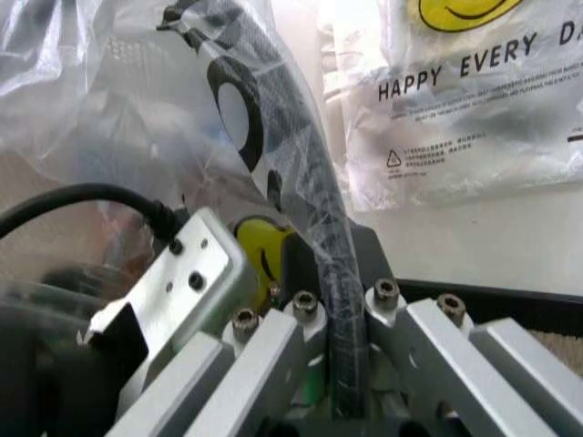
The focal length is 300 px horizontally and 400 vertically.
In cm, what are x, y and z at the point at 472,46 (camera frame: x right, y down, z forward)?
(18.5, -13.1, 29.6)

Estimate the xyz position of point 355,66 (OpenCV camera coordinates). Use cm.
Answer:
(8.5, -14.6, 37.5)

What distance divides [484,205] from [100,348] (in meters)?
0.39

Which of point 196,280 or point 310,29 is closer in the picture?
point 196,280

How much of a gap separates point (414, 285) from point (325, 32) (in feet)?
1.04

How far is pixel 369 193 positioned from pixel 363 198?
0.01m

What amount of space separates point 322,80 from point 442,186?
21.0 centimetres

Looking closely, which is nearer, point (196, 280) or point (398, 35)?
point (196, 280)

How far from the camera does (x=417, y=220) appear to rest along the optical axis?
1.342 ft

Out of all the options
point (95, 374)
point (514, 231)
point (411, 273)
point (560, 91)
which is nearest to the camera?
point (95, 374)

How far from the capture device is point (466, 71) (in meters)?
0.30

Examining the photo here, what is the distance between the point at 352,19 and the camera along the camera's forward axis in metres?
0.36

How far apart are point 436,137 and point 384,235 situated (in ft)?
0.50

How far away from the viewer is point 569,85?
0.905ft

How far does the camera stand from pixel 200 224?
0.445ft

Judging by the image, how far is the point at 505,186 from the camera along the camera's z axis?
317 millimetres

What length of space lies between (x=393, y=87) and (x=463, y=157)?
9.8 cm

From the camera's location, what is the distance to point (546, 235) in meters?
0.35

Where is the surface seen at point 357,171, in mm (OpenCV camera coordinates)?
(94, -50, 405)

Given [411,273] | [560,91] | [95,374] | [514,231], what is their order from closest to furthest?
1. [95,374]
2. [560,91]
3. [514,231]
4. [411,273]

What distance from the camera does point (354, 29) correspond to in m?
0.36

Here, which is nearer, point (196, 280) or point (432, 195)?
point (196, 280)

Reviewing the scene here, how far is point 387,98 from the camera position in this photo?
1.168 ft
